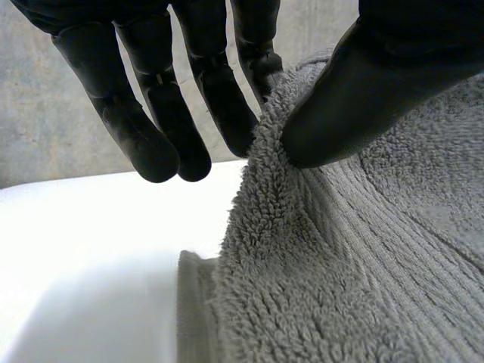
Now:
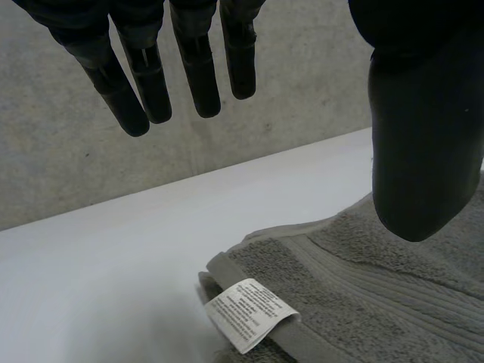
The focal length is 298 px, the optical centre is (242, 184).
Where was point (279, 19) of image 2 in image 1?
out of view
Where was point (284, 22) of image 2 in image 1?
out of view
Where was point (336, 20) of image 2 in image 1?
out of view
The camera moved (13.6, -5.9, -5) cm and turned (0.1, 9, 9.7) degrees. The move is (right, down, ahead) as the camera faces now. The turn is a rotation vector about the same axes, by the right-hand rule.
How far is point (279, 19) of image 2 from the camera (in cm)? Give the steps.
Same point in image 1: out of view, so can't triangulate
Depth: about 71.7 cm
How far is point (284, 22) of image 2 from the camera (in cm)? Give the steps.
Same point in image 1: out of view, so can't triangulate
Depth: about 72.6 cm
